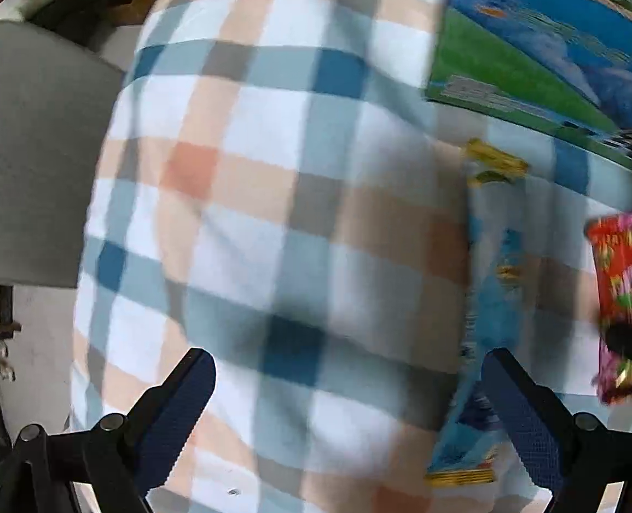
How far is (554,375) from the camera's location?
0.517 feet

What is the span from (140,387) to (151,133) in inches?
6.69

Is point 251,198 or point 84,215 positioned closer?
point 251,198

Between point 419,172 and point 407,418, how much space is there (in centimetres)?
13.6

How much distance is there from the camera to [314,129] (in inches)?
7.14

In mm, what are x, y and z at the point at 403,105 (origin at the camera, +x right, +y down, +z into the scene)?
(49, -88, 176)

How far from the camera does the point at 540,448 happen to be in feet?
0.196

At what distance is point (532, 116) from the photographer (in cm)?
14.2

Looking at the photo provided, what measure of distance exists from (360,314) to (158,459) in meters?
0.125

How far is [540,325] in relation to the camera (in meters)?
0.162

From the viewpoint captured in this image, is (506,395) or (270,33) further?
(270,33)

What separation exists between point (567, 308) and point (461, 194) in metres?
0.098

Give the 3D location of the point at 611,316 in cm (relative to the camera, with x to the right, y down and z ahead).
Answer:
(17.8, 3.8, 14.2)

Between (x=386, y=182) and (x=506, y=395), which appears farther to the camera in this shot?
(x=386, y=182)

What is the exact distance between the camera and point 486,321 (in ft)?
0.458

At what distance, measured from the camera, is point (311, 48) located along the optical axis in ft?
0.604

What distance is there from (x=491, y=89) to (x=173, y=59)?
0.699 ft

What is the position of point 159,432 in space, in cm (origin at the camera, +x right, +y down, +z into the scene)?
(-4.1, 4.5, 7.1)

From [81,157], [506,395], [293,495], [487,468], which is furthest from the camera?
[81,157]

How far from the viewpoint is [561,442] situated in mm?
53

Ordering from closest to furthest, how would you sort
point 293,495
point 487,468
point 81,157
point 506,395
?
point 506,395, point 487,468, point 293,495, point 81,157

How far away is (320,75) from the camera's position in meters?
0.182
